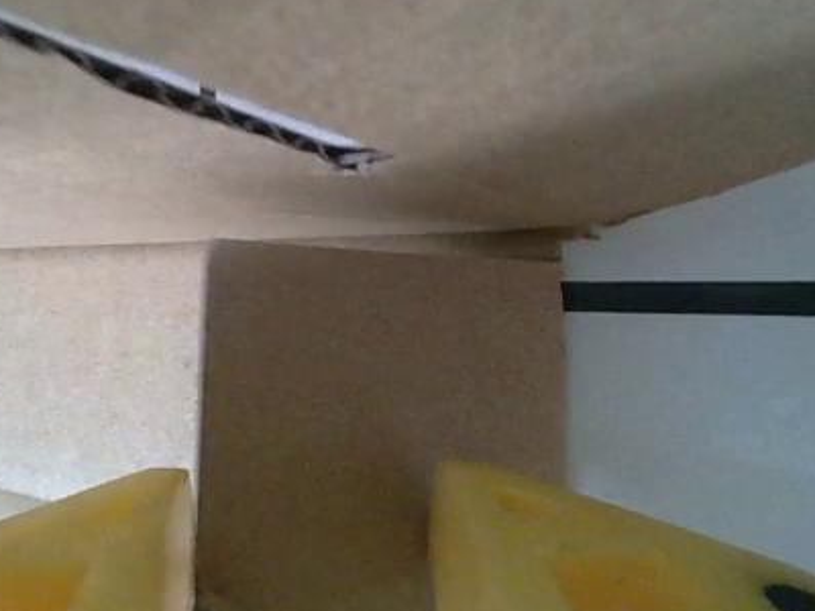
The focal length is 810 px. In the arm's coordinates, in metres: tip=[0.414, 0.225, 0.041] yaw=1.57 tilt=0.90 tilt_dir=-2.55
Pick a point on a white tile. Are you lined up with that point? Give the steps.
White tile: pixel (714, 424)
Going straight down, the gripper lands at: (312, 507)
Error right in the image: about 0.039 m
Error up in the image: about 0.008 m
Image right, in the arm's axes = (cos(yaw), sin(yaw)) = (cos(1.57), sin(1.57)) = (0.001, 1.000)
Image up, in the arm's axes = (-sin(yaw), cos(yaw)) = (-1.000, 0.001)
Move = error right * image right + error up * image up = 0.039 * (0.001, 1.000) + 0.008 * (-1.000, 0.001) = (-0.008, 0.039) m
Goal = tip + move = (0.414, 0.225) + (-0.008, 0.039) = (0.406, 0.264) m
Length of the move = sqrt((-0.008)^2 + 0.039^2) = 0.040 m
Lined up (within 0.02 m)? 0.040 >= 0.02, so no
